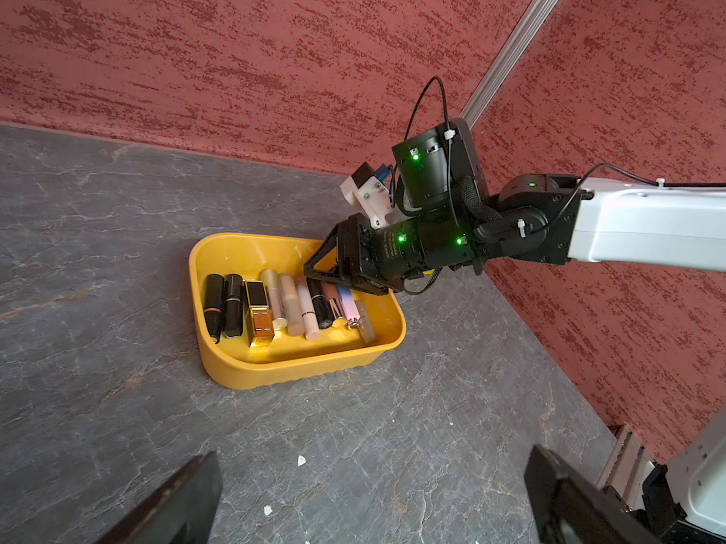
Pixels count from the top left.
Prompt: What is the current distance between the fingertips and the storage box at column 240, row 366?
A) 21.6cm
B) 35.4cm
Response: A

